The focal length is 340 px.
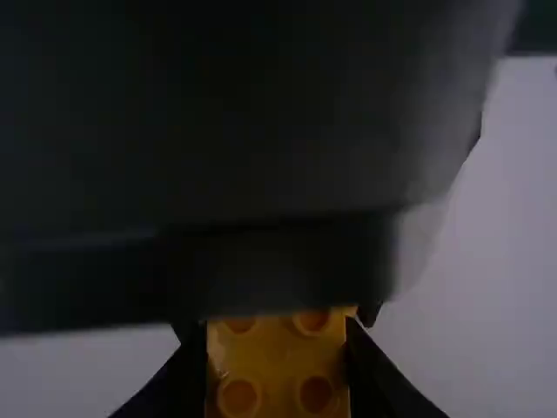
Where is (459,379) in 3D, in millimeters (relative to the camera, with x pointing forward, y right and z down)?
(127, 68, 62)

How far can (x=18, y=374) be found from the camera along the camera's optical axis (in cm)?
12.4

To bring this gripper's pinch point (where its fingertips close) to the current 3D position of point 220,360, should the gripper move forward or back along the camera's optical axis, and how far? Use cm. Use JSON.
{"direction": "back", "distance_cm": 2.0}

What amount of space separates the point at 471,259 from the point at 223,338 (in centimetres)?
11.0

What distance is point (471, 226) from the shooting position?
0.465 feet

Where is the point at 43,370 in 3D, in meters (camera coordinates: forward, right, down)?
(0.125, -0.087, 0.058)

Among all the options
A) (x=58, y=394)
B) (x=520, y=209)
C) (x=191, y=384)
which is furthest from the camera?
(x=520, y=209)

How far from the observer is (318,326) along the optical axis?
8.0cm

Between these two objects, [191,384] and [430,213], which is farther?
[430,213]

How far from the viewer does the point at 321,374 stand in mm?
63

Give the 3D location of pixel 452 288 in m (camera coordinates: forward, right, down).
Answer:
(0.136, 0.069, 0.030)

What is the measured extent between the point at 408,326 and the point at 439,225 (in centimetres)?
4.3

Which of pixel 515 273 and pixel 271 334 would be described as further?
pixel 515 273

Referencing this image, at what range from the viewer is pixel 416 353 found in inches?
5.08

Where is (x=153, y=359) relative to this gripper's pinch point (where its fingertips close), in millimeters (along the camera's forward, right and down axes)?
(32, -48, 20)

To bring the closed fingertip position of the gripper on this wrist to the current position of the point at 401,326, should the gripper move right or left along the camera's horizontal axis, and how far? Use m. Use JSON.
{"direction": "right", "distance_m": 0.046}

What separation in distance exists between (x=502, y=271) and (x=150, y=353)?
14.2cm

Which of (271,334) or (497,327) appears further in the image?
(497,327)

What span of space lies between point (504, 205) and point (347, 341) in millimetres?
108

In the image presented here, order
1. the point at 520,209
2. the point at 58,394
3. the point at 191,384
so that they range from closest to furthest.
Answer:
the point at 191,384
the point at 58,394
the point at 520,209

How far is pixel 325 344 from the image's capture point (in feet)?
0.257

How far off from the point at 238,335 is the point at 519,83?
17.2 centimetres

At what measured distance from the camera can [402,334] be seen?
5.14 inches

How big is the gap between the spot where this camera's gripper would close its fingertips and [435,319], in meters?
0.071

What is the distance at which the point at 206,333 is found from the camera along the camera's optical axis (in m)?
0.082

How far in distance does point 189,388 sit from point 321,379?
0.025m

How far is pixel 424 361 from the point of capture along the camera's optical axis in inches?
5.06
